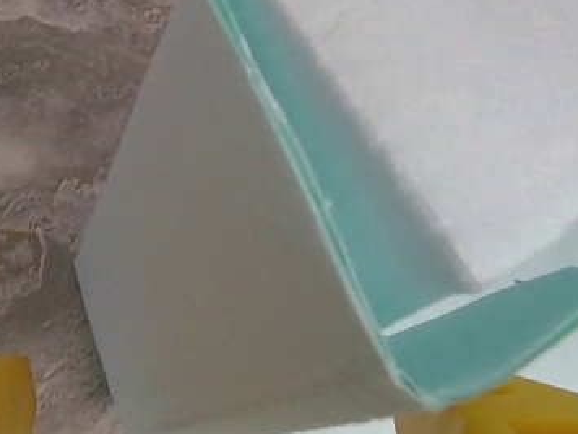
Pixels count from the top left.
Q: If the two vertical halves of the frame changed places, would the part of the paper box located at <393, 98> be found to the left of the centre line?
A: Yes
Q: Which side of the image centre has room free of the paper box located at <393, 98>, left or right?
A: Left
